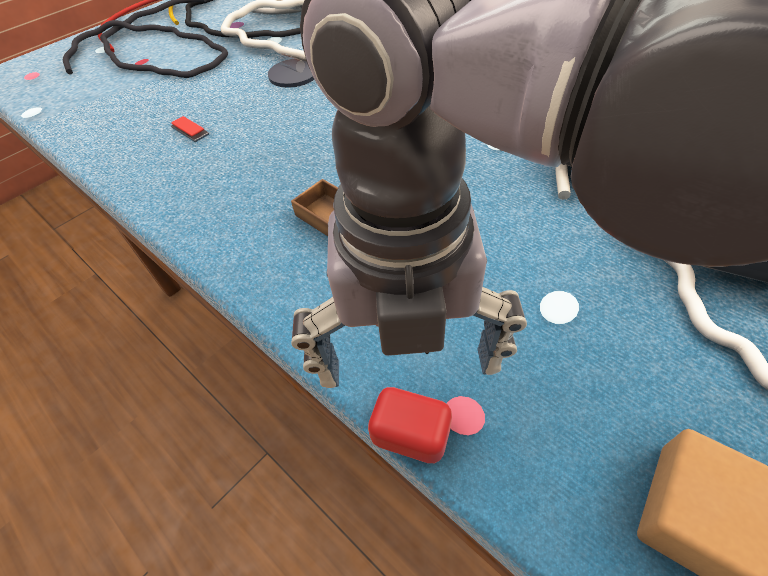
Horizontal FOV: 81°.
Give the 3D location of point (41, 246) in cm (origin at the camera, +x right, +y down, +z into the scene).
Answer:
(-133.7, -16.2, 176.3)

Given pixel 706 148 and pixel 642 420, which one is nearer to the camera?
pixel 706 148

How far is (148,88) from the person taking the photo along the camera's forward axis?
0.890 m

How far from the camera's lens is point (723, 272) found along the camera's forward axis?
52.3 centimetres

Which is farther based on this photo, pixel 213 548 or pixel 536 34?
pixel 213 548

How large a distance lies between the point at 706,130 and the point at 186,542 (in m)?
1.297

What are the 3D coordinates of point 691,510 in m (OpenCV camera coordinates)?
(0.225, 0.163, 0.330)

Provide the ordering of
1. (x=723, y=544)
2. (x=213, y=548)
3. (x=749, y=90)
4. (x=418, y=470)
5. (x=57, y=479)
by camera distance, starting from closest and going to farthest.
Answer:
1. (x=749, y=90)
2. (x=723, y=544)
3. (x=418, y=470)
4. (x=213, y=548)
5. (x=57, y=479)

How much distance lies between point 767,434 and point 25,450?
161.5cm

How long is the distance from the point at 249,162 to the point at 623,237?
68.0 cm

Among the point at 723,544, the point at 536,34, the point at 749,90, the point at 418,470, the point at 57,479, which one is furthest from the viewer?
the point at 57,479

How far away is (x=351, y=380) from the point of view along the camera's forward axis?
46.8 cm

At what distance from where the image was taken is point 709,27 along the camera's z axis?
0.084 metres

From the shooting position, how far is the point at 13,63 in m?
1.003

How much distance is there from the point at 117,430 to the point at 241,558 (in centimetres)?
52.3

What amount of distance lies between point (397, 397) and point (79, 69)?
1.032 m

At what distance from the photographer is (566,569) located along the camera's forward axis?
0.355m

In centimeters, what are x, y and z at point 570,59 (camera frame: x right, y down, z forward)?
(4.5, -5.5, 10.8)

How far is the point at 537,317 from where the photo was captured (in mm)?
501

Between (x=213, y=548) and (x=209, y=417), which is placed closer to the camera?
(x=213, y=548)

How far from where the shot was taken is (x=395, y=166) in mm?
166

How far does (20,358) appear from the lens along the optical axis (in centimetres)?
144.3
